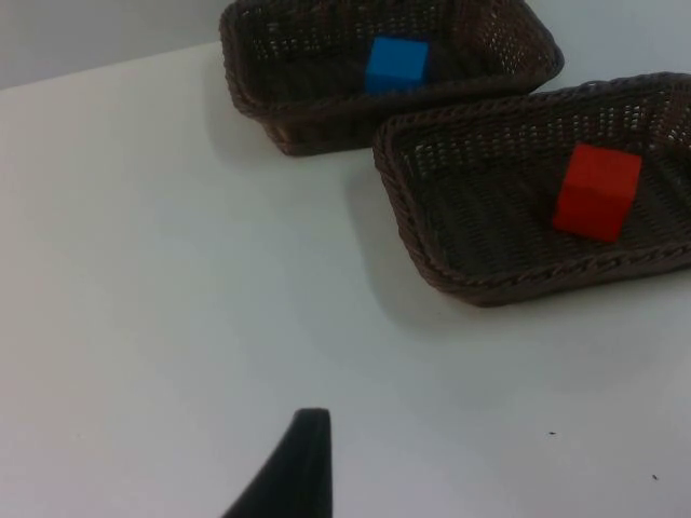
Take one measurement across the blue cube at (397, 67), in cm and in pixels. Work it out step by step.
Real size ≈ 5.1 cm
Endpoints: (368, 64), (426, 70)
Size in pixels = √((426 - 368)² + (70 - 64)²) = 58 px
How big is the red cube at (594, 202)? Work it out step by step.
Real size ≈ 6.6 cm
Endpoints: (586, 235), (609, 150)
Size in pixels = √((609 - 586)² + (235 - 150)²) = 88 px
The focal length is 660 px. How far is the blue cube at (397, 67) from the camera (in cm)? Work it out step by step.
Distance from the camera = focal length · real size / size in pixels = 660 · 5.1 / 58 = 58.0 cm
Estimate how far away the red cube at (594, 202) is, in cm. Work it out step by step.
Distance from the camera = focal length · real size / size in pixels = 660 · 6.6 / 88 = 49.5 cm
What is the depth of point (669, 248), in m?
0.448
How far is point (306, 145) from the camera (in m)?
0.591
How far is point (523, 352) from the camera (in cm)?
46.4
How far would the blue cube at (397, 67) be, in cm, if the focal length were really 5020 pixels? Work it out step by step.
Distance from the camera = focal length · real size / size in pixels = 5020 · 5.1 / 58 = 441.4 cm
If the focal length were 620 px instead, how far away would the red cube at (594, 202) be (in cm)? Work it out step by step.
Distance from the camera = focal length · real size / size in pixels = 620 · 6.6 / 88 = 46.5 cm
